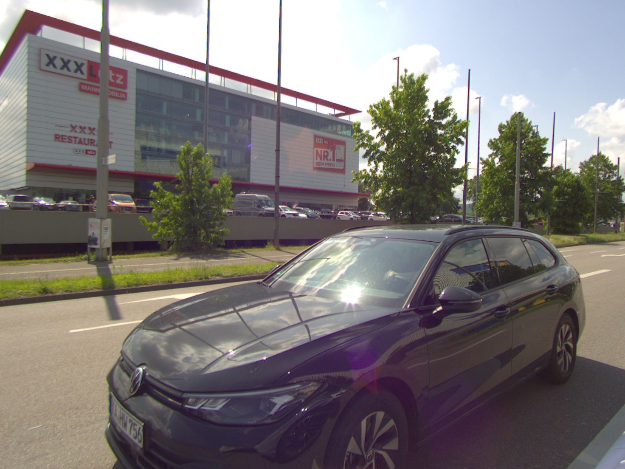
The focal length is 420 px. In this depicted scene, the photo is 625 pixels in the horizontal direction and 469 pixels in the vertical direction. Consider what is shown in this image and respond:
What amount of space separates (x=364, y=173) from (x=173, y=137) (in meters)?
57.9

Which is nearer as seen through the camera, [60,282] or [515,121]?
[60,282]

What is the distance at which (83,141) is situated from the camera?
64830mm

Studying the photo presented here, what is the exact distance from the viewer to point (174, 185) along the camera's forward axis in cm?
1650

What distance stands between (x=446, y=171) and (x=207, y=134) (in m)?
13.3

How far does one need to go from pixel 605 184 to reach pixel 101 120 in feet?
194

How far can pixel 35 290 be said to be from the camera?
26.5 ft

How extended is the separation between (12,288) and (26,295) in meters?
0.55

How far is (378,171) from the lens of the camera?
87.5ft

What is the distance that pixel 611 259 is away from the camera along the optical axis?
17.0 metres

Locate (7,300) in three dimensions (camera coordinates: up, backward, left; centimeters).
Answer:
(-116, -755, 555)

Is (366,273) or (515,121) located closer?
(366,273)

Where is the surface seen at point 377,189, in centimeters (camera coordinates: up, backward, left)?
(277, -2677, -413)

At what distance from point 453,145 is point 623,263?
41.9ft

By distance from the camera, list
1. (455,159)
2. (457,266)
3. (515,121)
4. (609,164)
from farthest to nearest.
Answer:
(609,164)
(515,121)
(455,159)
(457,266)

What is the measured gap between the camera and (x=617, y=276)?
1163 cm

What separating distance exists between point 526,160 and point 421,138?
15.4 meters

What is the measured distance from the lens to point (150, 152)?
72.5m

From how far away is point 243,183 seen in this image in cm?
7939

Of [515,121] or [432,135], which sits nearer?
[432,135]

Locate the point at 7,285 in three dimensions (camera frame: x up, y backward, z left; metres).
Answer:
(-0.95, -8.07, 5.93)

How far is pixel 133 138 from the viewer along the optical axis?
70188 millimetres

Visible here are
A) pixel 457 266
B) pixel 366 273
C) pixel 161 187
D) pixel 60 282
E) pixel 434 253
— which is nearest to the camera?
pixel 434 253
